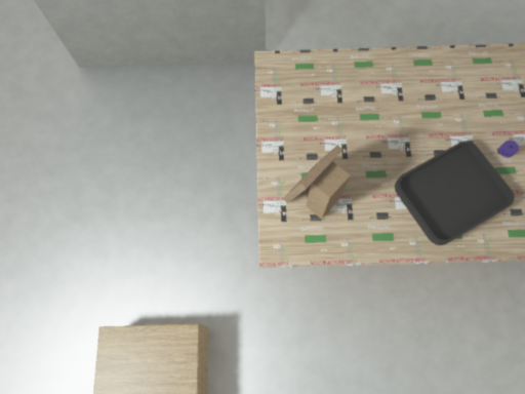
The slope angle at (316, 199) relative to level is 90°.
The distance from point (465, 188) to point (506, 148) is 13.6 cm.
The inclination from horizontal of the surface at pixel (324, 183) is 1°.
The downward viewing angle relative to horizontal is 71°.
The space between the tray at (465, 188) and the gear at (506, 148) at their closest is 5.0 cm.
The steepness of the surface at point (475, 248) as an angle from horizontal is 0°.
